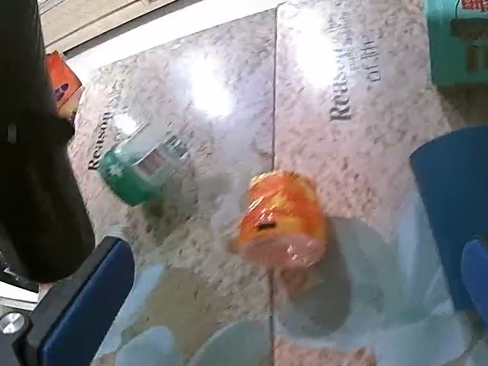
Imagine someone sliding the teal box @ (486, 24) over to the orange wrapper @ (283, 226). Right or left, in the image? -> left
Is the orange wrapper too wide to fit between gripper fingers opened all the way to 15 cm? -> no
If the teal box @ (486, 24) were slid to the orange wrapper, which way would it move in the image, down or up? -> down
